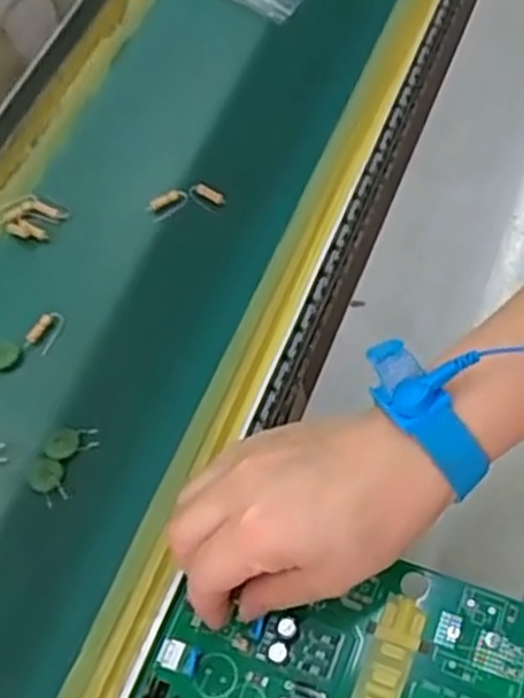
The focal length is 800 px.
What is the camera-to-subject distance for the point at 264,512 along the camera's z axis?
29.8 cm

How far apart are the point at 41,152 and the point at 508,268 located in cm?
31.4

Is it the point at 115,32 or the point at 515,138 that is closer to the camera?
the point at 115,32

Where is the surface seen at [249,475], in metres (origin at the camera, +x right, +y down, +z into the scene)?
(-0.004, 0.050, 0.310)

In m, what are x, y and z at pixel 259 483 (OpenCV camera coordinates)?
(0.000, 0.052, 0.305)

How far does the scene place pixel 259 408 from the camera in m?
0.415

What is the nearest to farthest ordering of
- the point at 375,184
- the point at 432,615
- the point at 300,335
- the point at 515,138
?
the point at 432,615
the point at 300,335
the point at 375,184
the point at 515,138

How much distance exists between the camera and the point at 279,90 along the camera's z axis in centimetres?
52.3

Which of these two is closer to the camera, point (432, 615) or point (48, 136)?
point (432, 615)

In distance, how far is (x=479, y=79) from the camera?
66.6 cm

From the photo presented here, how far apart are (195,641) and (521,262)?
34.8 centimetres

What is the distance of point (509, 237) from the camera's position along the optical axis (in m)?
0.565

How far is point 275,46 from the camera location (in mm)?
527

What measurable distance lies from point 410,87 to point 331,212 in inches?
4.71

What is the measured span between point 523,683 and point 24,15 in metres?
0.523

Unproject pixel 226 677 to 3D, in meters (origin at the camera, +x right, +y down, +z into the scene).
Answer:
(-0.015, 0.147, 0.350)

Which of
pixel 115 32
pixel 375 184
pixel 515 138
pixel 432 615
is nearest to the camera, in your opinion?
pixel 432 615

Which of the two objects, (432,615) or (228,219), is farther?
(228,219)

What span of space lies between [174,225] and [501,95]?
1.131ft

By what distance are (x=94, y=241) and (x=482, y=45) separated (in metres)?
0.399

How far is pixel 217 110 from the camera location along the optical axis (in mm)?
512

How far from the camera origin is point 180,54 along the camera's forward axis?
531mm

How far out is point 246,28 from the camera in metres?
0.533
